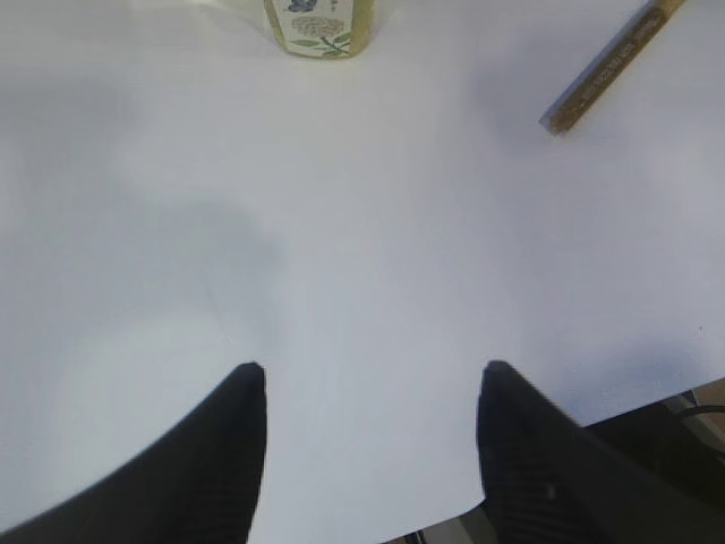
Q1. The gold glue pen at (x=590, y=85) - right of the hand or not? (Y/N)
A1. Y

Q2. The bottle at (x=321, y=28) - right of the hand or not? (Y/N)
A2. N

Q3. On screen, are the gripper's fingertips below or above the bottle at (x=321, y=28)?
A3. below

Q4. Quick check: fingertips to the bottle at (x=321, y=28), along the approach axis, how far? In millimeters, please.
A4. 216

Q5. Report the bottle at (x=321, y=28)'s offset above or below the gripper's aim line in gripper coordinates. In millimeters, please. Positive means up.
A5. 78

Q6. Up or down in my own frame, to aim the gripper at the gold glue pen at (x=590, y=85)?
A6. up

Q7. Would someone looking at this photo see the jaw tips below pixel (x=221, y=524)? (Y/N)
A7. N

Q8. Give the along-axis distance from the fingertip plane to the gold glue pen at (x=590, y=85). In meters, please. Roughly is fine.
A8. 0.25

